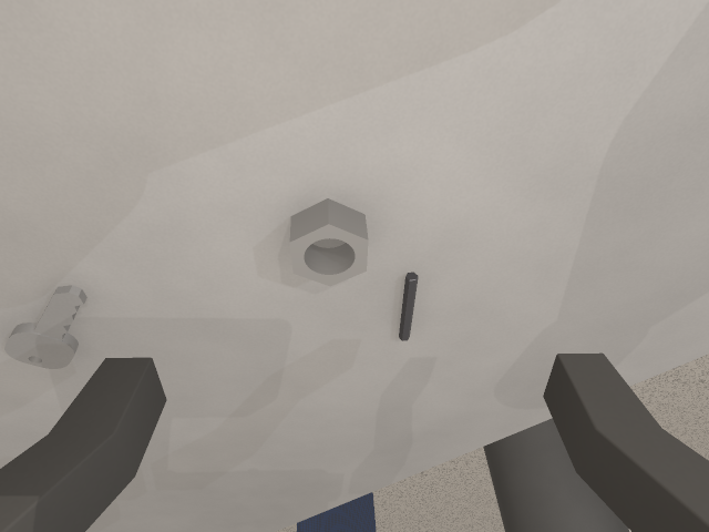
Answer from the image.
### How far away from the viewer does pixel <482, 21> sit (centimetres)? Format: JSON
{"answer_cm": 8.9}

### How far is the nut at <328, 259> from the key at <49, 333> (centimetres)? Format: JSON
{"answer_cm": 9.2}

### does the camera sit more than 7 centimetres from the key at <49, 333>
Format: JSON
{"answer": true}

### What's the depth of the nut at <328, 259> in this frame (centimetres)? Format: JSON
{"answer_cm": 12.6}

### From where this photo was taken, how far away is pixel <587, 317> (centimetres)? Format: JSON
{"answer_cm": 16.1}

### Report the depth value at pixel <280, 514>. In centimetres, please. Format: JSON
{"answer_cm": 29.4}

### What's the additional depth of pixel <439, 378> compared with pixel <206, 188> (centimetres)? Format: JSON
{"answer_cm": 7.2}

